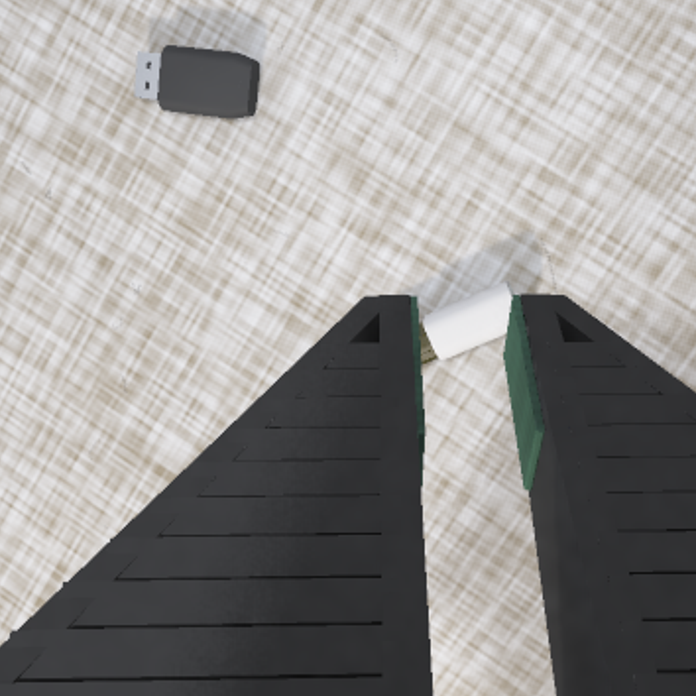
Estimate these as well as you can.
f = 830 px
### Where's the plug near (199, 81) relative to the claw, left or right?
left

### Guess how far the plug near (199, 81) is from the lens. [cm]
about 25 centimetres

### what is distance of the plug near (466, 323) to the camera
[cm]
about 25 centimetres

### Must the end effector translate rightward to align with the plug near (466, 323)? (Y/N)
Y

